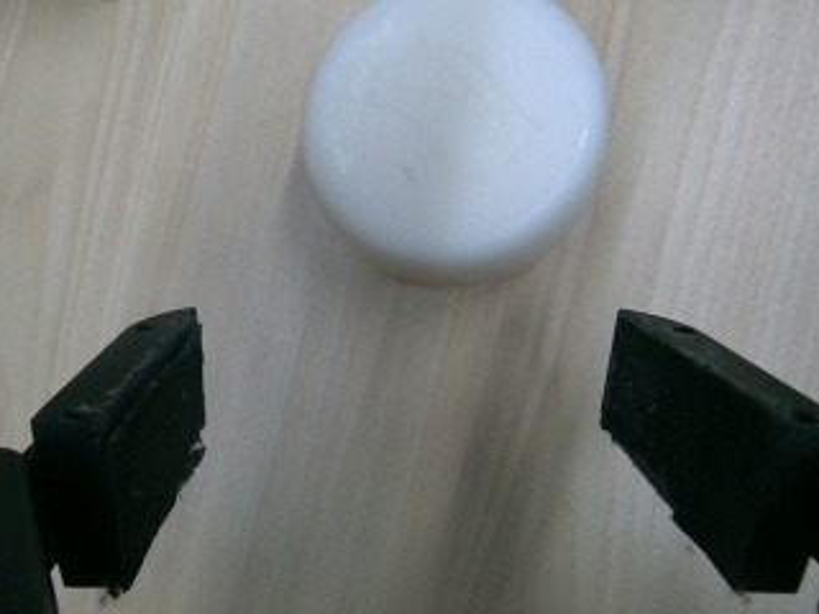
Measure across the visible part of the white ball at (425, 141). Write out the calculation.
Actual size ~ 6.2 cm
Opposite edges: (303, 141), (605, 141)
Size in the image = 605 - 303 = 302 px
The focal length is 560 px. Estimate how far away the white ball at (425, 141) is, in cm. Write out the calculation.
Depth = focal length * actual size / size in the image = 560 * 6.2 / 302 = 11.5 cm
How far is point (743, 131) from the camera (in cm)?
13.4
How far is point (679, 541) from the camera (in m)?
0.132
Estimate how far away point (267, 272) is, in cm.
15.8
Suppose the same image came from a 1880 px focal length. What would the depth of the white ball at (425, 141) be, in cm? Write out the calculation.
Depth = focal length * actual size / size in the image = 1880 * 6.2 / 302 = 38.6 cm
